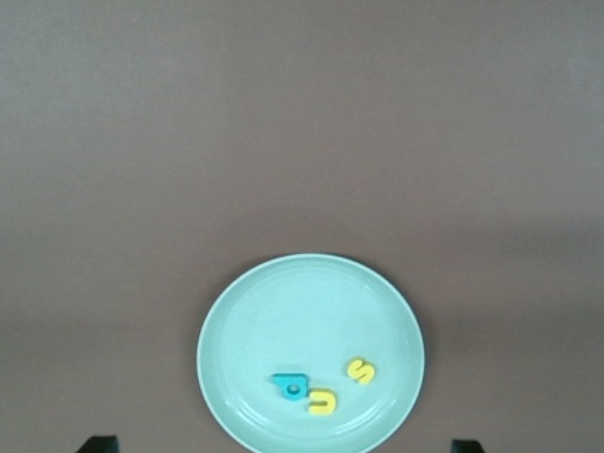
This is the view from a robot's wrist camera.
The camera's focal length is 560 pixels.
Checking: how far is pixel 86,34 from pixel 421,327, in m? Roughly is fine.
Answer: 0.38
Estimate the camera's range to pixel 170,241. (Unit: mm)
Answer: 496
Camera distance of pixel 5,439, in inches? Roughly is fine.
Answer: 21
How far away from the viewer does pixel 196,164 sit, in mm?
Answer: 484
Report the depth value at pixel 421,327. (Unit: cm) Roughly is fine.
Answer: 50
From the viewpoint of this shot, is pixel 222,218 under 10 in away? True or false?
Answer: False
